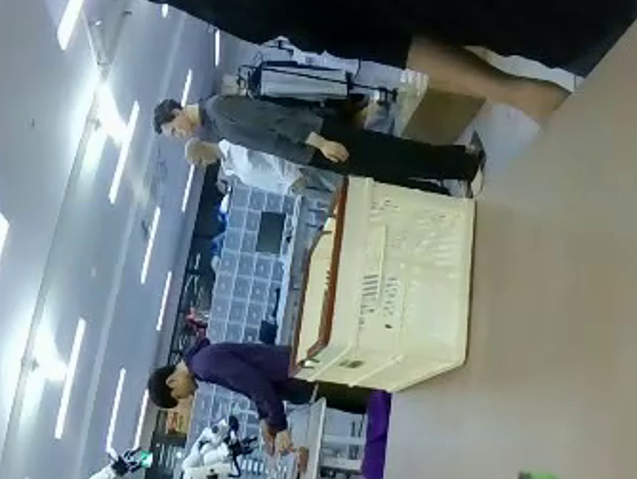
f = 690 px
Question: I want to know how far the surface at (92, 25) is from the camera. Round it. Write numbers in words.
Answer: Three hundred ninety-three centimetres

Question: does the surface at (35, 79) sit further than 500 centimetres away from the lens
Answer: No

Question: Which one is closer to the lens, the surface at (475, 378) or the surface at (10, 279), in this image?
Answer: The surface at (475, 378)

Question: Tell me how far into the scene the surface at (534, 233) sits, measured from the camera. Round it. Write numbers in words.
Answer: Seventy-eight centimetres

Question: Can you see whether the surface at (594, 81) or the surface at (166, 325) is farther from the camera?
Answer: The surface at (166, 325)

Question: Measure the surface at (166, 325) to the surface at (475, 378), straight line. Round it. Write numbers in words.
Answer: Five hundred fifty-eight centimetres

